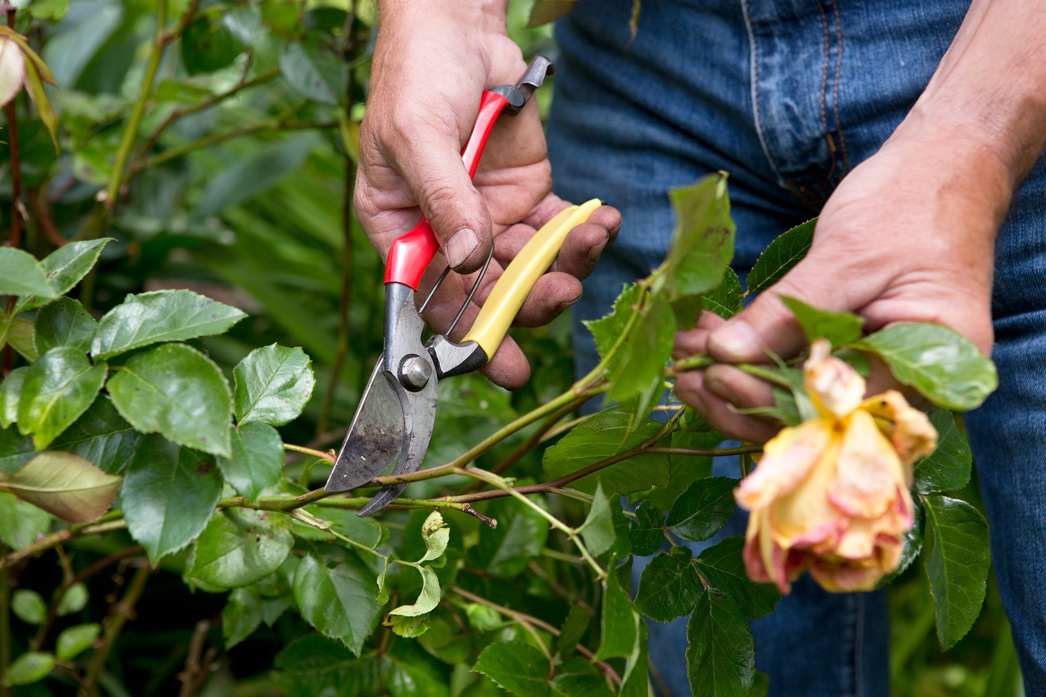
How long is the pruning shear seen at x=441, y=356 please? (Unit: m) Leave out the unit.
0.22
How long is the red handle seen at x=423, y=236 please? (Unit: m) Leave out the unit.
0.10
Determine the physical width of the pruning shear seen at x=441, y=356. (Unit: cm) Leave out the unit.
5
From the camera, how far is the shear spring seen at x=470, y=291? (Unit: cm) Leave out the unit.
56
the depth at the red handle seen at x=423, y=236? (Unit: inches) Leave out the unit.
20
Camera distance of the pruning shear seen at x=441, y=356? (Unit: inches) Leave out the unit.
20
